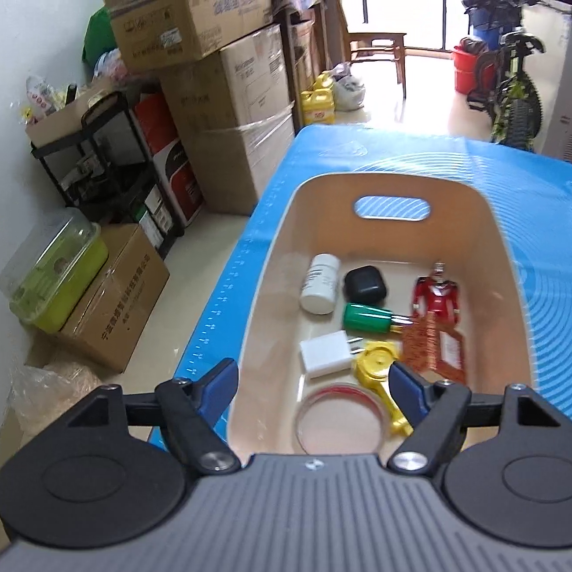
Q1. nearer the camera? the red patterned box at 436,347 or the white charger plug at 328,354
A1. The red patterned box

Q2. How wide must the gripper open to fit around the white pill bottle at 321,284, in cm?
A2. Approx. 3.7 centimetres

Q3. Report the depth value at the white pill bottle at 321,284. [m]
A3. Approx. 0.350 metres

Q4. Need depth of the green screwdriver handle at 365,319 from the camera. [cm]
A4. Approx. 32.9 centimetres

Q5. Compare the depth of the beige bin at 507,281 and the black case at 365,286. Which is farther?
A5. The black case

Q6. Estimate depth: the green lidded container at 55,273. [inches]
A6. Approx. 26.6 inches

